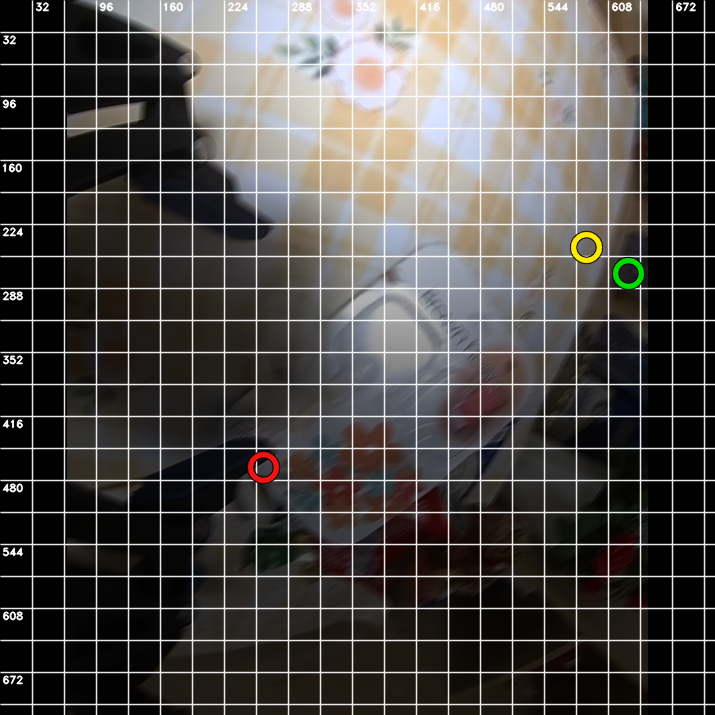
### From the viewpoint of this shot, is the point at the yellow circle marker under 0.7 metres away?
Yes

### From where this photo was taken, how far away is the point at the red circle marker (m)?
0.167

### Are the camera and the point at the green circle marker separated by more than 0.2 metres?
Yes

